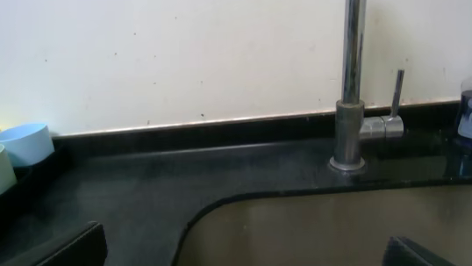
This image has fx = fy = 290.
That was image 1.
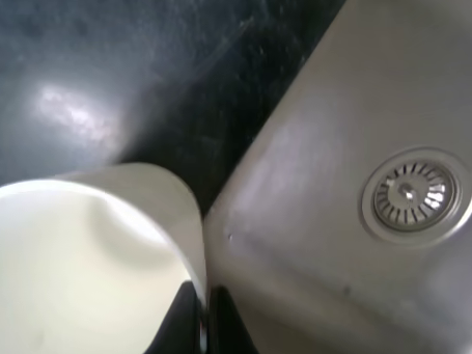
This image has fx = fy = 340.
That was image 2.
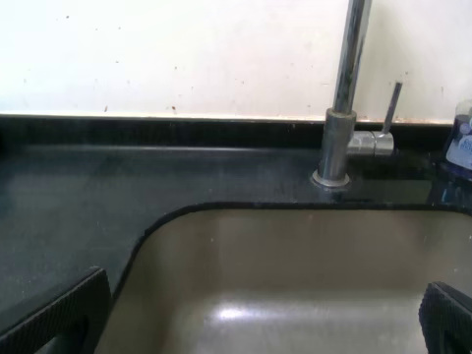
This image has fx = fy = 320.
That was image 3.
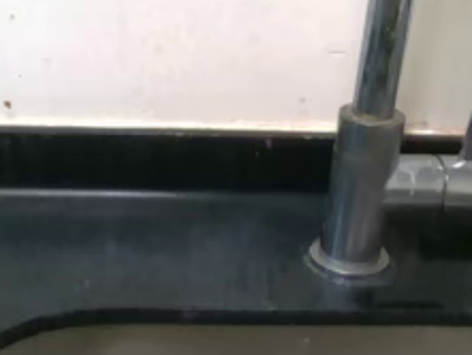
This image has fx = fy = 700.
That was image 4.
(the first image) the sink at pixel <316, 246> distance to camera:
0.41 m
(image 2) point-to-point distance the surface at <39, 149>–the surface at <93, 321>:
0.10 m
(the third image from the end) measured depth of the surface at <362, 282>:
0.40 m
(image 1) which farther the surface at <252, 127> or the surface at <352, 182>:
the surface at <252, 127>
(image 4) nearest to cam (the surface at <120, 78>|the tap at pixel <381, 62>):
the tap at pixel <381, 62>
